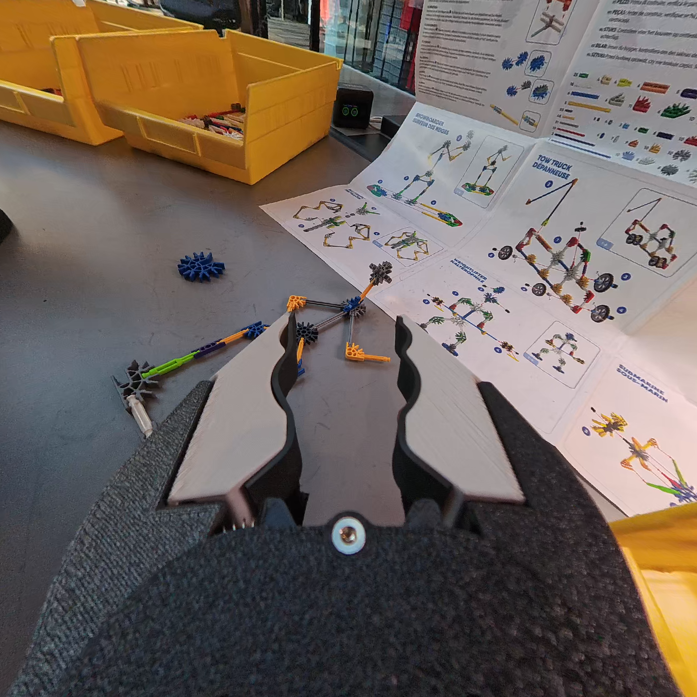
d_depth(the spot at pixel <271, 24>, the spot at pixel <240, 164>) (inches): 155.3
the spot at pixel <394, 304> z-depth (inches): 10.8
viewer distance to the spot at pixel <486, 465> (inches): 2.7
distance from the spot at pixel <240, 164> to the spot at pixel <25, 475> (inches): 13.6
